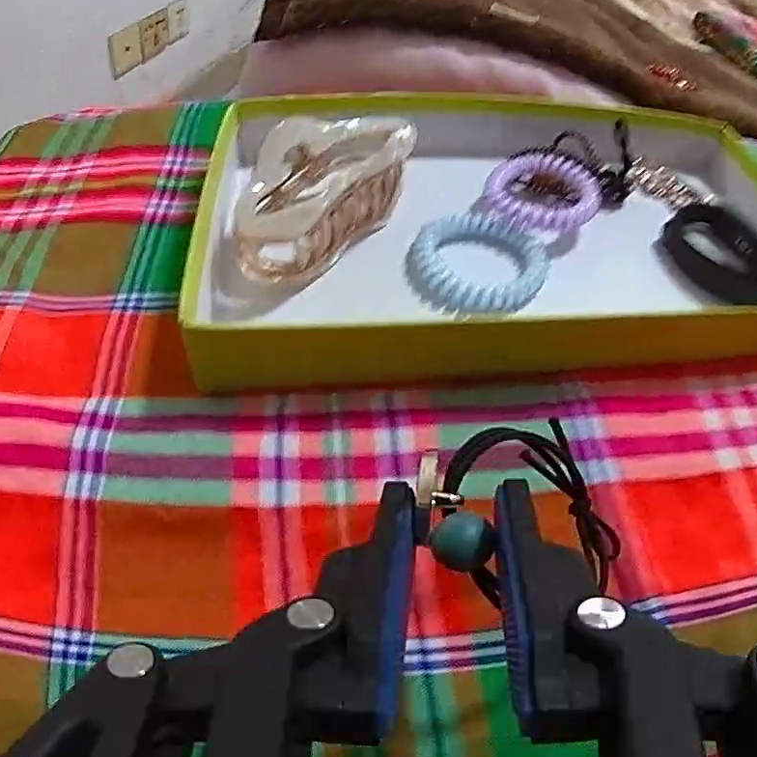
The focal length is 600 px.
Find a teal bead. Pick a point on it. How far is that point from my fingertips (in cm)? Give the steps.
Where the fingertips would meet: pixel (450, 501), depth ≈ 13.1 cm
Teal bead: pixel (462, 537), depth ≈ 11.2 cm
Forward = object depth - fingertip depth = 11.2 - 13.1 = -1.9 cm
Right of the fingertips ≈ 0.2 cm
Down from the fingertips ≈ 0.3 cm
Total distance = sqrt(forward^2 + right^2 + down^2) = sqrt((-1.9)^2 + 0.2^2 + 0.3^2) = 1.9 cm
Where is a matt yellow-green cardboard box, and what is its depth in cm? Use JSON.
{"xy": [519, 349], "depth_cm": 19.8}
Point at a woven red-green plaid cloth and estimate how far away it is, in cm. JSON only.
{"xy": [75, 532], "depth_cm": 14.8}
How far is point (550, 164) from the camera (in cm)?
27.2
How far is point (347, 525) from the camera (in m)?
0.167
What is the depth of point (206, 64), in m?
1.194
